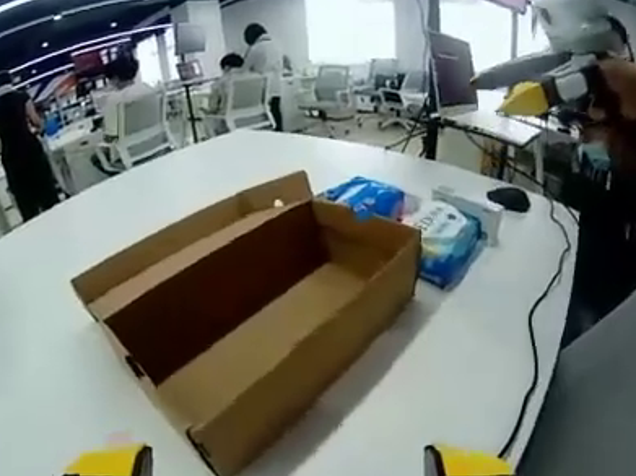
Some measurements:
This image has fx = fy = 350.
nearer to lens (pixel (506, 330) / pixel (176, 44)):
pixel (506, 330)
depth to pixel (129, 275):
408 millimeters
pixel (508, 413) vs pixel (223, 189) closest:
pixel (508, 413)
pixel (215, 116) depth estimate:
2972 millimeters
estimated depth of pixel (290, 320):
373 millimeters
